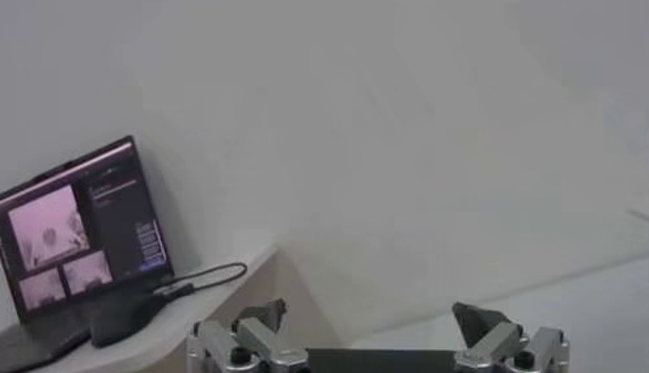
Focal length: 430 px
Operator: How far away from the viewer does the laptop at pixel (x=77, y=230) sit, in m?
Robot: 0.80 m
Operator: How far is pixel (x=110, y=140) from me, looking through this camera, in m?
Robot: 0.78 m
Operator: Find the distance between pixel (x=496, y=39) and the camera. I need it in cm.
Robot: 61 cm
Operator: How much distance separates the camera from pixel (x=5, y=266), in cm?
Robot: 85 cm
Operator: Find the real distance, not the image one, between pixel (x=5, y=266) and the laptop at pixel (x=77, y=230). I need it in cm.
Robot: 19 cm
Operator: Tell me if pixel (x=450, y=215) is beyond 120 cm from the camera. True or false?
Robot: false
